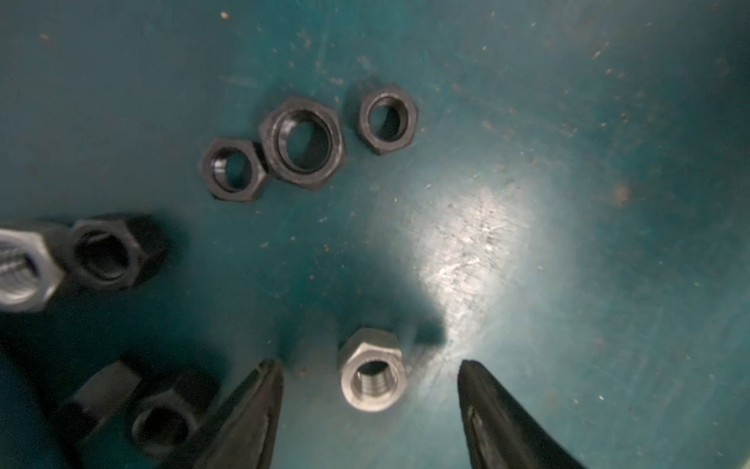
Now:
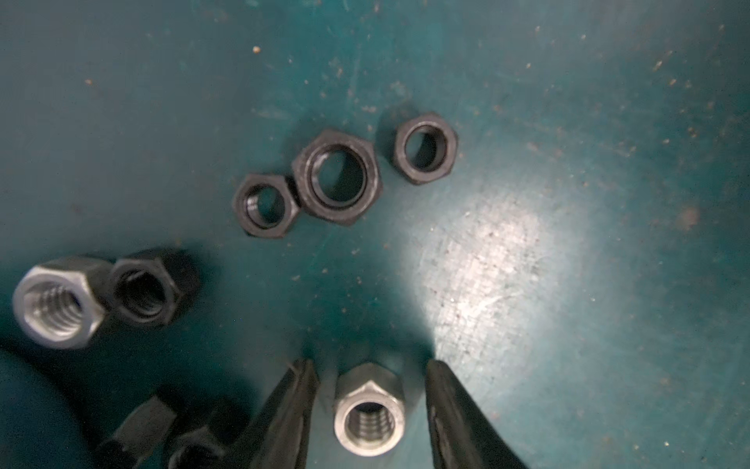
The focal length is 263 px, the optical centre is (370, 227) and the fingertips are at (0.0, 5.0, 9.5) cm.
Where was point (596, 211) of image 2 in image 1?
[543, 186]
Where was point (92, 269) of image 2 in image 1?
[49, 230]
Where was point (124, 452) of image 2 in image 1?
[84, 413]
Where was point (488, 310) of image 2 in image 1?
[447, 277]
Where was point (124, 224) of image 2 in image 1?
[84, 187]
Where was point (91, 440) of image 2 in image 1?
[47, 407]
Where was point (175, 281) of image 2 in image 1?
[139, 243]
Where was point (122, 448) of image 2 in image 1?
[82, 410]
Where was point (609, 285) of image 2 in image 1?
[554, 255]
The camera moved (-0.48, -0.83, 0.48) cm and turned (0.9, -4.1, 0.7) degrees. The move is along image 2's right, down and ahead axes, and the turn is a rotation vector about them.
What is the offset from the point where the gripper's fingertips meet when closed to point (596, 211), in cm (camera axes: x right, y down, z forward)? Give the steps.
Match in image 1: (543, 186)
Lens distortion: small
Without the rotation = (543, 186) rotated by (-0.9, 4.1, -0.7) degrees = (570, 186)
Disparity in x = 570 - 596 = -26 px
Pixels from centre = 570 - 370 = 200 px
Depth = (focal length × move right - pixels from centre × move ahead) / disparity = (263 × (-0.48) - 200 × 0.48) / (-26) = (-126.24 - 96) / (-26) = -222.24 / (-26) = 8.5 cm
Right of the camera = (x - centre x) × depth / focal length = (596 - 370) × 8.5 / 263 = 7.3 cm
Down from the camera = (y - centre y) × depth / focal length = (211 - 227) × 8.5 / 263 = -0.5 cm
From the fingertips = (right, down, depth) - fingertips = (7.3, -0.5, 8.5) - (0.0, 5.0, 9.5) = (7.3, -5.5, -1.0) cm
If I closed now, would that point be between the fingertips? no
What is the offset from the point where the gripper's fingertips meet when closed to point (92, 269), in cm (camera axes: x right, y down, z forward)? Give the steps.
Match in image 1: (49, 230)
Lens distortion: small, but non-square pixels can throw off triangulation
Estimated depth ≈ 7.8 cm
Right of the camera = (x - centre x) × depth / focal length = (92 - 370) × 7.8 / 263 = -8.2 cm
Down from the camera = (y - centre y) × depth / focal length = (269 - 227) × 7.8 / 263 = 1.2 cm
From the fingertips = (right, down, depth) - fingertips = (-8.2, 1.2, 7.8) - (0.0, 5.0, 9.5) = (-8.2, -3.8, -1.7) cm
If I closed now, would that point be between the fingertips? no
